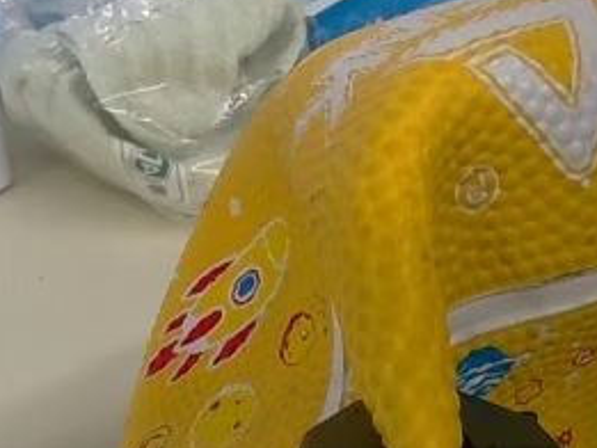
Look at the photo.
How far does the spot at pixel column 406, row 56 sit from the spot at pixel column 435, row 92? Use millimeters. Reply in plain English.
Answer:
The direct distance between the spot at pixel column 435, row 92 and the spot at pixel column 406, row 56 works out to 10 millimeters.
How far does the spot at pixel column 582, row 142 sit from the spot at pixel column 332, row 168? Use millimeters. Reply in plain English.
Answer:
The direct distance between the spot at pixel column 332, row 168 and the spot at pixel column 582, row 142 works out to 34 millimeters.
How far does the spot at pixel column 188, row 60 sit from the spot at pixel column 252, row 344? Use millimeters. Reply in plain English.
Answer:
The direct distance between the spot at pixel column 252, row 344 and the spot at pixel column 188, row 60 works out to 229 millimeters.
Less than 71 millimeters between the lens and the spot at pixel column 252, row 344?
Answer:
No
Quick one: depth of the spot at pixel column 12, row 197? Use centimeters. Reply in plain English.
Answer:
The spot at pixel column 12, row 197 has a depth from the camera of 37.5 centimeters.
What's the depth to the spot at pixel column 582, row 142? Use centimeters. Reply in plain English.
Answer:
The camera is separated from the spot at pixel column 582, row 142 by 10.4 centimeters.
